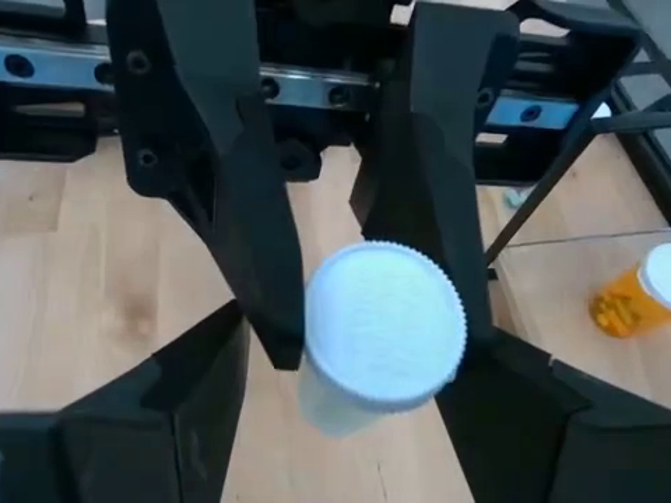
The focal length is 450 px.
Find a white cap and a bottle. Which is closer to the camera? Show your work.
White cap: at (385, 312), depth ≈ 6.6 cm
Bottle: at (667, 288), depth ≈ 27.0 cm
Depths: 6.6 < 27.0
Closer: white cap
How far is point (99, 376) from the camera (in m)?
0.352
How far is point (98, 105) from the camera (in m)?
0.128
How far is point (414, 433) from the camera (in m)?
0.333
